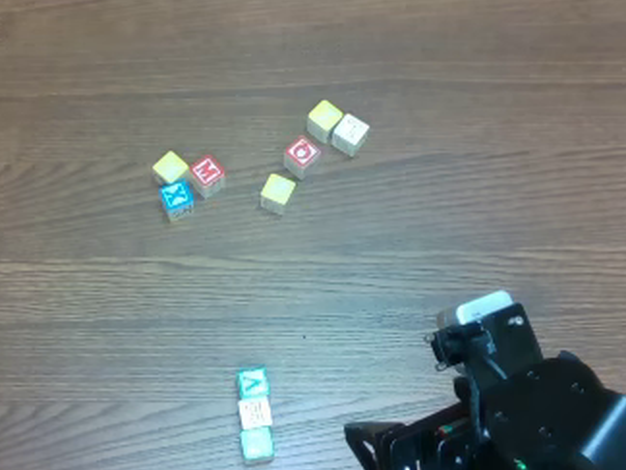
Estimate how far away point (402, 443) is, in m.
0.522
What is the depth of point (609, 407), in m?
0.393
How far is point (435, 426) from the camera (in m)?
0.523
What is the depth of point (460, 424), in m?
0.521
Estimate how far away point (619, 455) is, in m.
0.388
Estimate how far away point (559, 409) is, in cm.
41.0
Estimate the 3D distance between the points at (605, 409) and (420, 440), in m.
0.145
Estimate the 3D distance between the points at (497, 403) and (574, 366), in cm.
4.1
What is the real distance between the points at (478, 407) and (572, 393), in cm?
12.7
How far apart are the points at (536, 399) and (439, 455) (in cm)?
10.1
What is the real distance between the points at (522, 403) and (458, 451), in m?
0.099
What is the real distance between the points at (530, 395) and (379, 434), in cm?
12.3
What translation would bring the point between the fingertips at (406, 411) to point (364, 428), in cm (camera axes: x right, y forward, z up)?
-3.8, -5.1, -0.4
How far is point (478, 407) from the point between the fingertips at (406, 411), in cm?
9.1
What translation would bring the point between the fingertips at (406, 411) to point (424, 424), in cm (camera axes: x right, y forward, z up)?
-0.9, -9.3, 0.6
